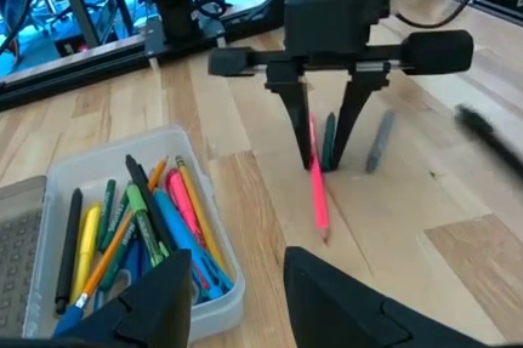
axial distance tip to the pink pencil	19.5 cm
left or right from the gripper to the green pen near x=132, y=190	left
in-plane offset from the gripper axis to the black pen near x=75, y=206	left 12.5 cm and down 7.0 cm
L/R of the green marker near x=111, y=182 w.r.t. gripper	left
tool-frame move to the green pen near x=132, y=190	left 7.0 cm, down 4.9 cm and forward 21.3 cm
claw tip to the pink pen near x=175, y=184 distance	23.6 cm
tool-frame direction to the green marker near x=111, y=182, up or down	down
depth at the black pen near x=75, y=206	34.9 cm
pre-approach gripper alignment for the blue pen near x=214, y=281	left 0.4 cm and down 8.0 cm
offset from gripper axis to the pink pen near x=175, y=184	left 3.6 cm and down 4.9 cm
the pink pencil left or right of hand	right
